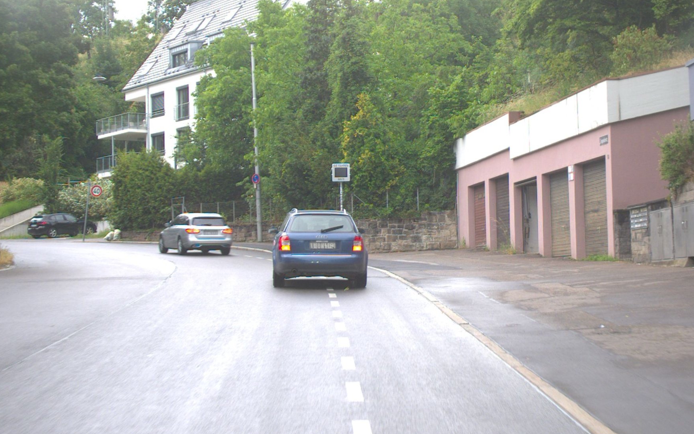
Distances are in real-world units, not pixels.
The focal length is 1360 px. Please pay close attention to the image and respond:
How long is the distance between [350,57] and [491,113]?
6948 mm

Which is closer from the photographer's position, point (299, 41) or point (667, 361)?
point (667, 361)

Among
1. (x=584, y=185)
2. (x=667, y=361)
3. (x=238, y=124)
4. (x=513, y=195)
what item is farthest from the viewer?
(x=238, y=124)

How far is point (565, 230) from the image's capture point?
37694 millimetres

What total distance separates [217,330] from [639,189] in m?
18.2

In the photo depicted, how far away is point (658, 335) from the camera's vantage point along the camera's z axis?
48.5 feet

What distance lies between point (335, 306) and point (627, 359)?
7387mm

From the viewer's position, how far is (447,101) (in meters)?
48.0

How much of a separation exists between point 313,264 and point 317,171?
2914 centimetres

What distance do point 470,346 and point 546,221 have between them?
2707cm

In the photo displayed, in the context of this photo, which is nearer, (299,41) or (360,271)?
(360,271)

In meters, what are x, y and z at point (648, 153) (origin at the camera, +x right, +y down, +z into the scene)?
(7.12, -1.48, 32.11)

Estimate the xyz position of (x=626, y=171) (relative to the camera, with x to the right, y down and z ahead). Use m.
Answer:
(6.56, -1.05, 31.99)

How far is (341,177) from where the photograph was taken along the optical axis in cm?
5065

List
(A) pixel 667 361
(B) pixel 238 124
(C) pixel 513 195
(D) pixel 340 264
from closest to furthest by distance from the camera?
(A) pixel 667 361, (D) pixel 340 264, (C) pixel 513 195, (B) pixel 238 124

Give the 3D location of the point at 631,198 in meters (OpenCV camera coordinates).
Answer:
(6.68, -0.42, 31.99)

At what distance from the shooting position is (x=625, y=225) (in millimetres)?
31935

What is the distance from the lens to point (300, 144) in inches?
2063

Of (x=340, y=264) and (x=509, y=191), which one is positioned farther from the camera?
(x=509, y=191)

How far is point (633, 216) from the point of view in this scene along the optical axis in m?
31.7

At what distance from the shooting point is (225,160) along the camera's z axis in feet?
229

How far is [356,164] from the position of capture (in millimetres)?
48634

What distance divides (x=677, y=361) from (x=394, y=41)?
149ft
